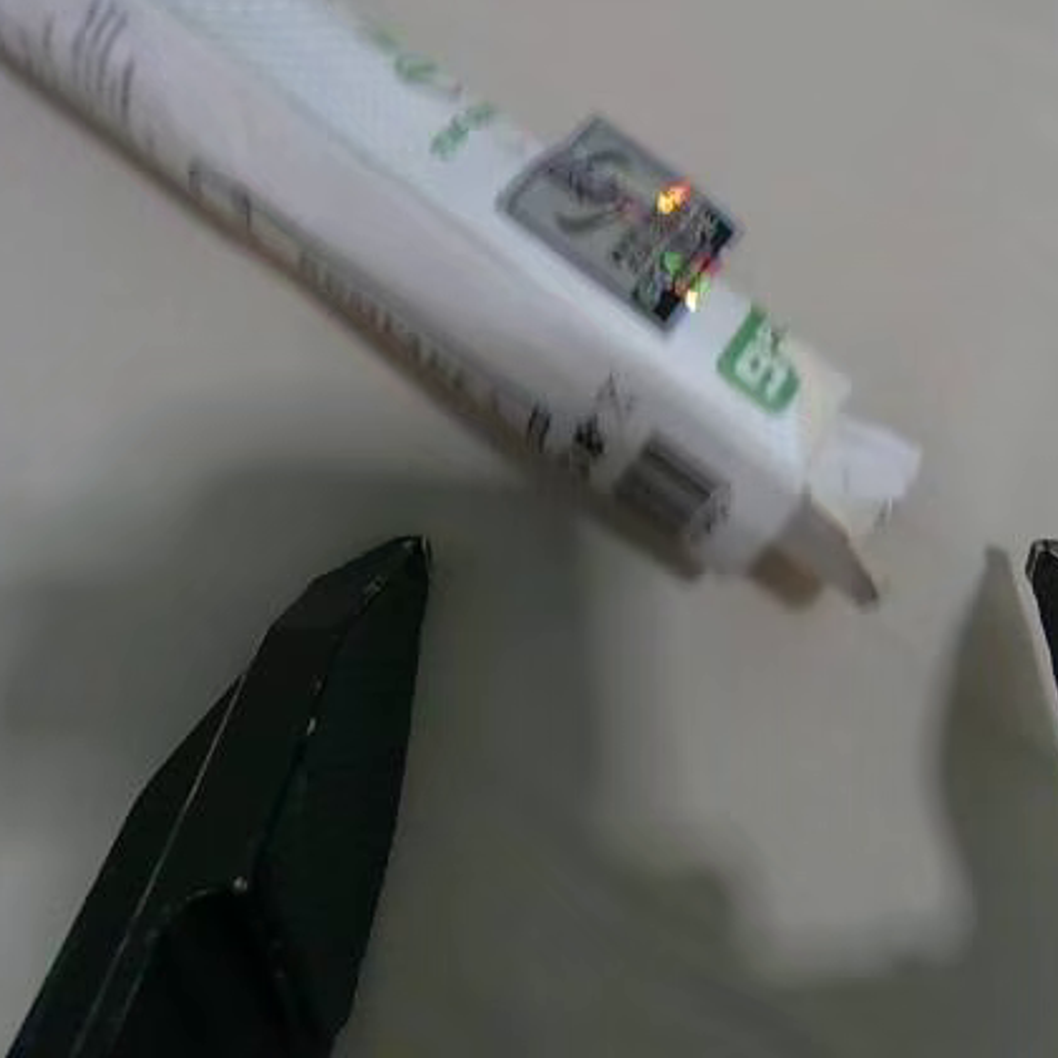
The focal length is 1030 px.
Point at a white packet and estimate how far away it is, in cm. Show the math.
Pixel: (540, 278)
Edge pixels: (313, 287), (459, 85)
Size in the image = sqrt((459 - 313)^2 + (287 - 85)^2) = 249 px
True size: about 2.5 cm
Distance from the camera = focal length * true size / size in the image = 1030 * 2.5 / 249 = 10.3 cm
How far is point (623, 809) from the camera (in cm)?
10.3
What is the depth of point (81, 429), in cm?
10.2
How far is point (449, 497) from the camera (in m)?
0.11
